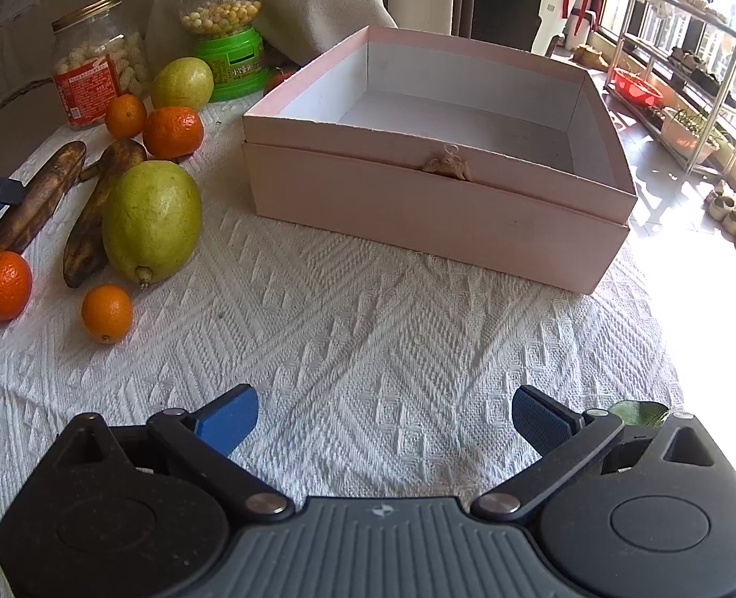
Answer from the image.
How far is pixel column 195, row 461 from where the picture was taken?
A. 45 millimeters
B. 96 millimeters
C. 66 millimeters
C
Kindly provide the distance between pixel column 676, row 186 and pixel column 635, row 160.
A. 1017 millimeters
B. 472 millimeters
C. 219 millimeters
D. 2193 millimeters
C
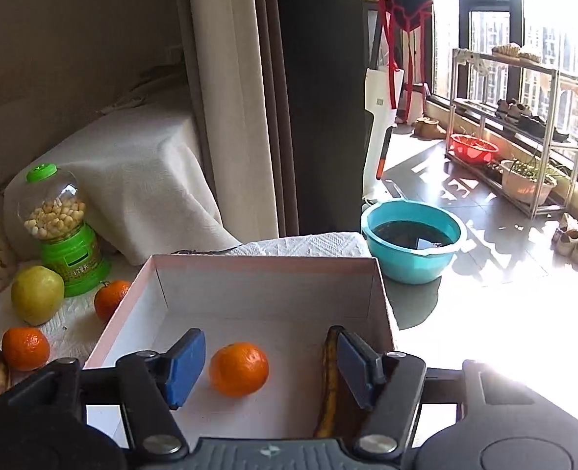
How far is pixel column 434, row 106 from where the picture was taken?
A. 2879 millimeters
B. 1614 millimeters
A
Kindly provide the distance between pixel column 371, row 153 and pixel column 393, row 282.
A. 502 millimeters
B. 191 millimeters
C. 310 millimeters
A
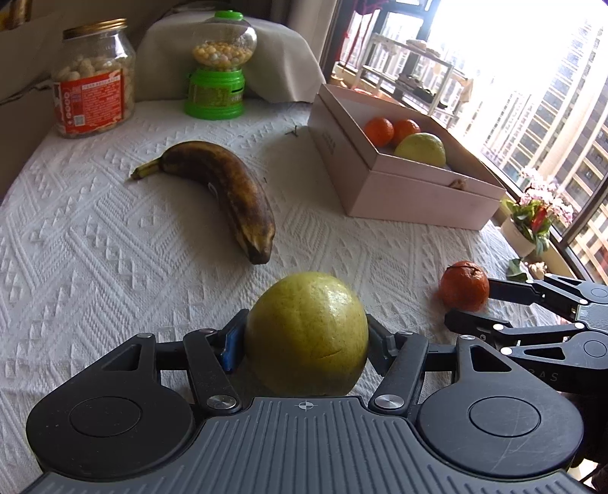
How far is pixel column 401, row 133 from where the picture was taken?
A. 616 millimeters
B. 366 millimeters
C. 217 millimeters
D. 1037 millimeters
B
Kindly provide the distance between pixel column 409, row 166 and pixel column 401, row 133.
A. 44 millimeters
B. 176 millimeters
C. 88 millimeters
B
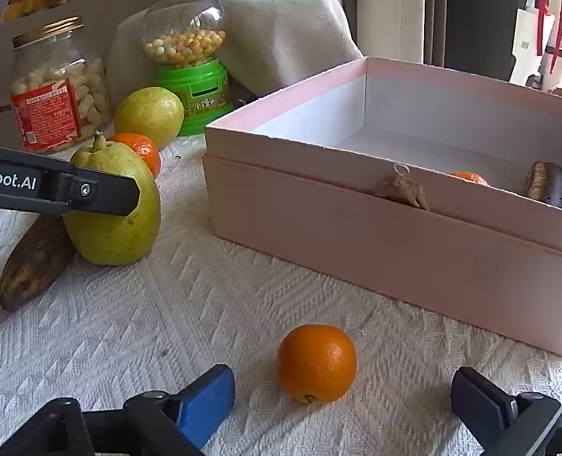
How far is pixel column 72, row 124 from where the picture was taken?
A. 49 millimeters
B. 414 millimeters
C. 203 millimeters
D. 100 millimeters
B
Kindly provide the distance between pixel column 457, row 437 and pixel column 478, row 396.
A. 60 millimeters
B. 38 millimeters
B
